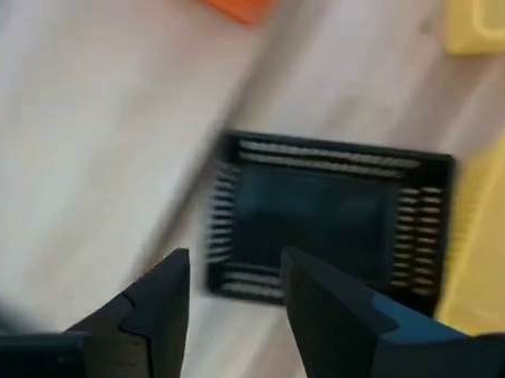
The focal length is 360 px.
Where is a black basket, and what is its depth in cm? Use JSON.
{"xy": [344, 200], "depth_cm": 28.6}
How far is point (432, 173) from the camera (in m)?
0.245
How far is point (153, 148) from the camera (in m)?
0.264
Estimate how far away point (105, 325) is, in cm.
6.1
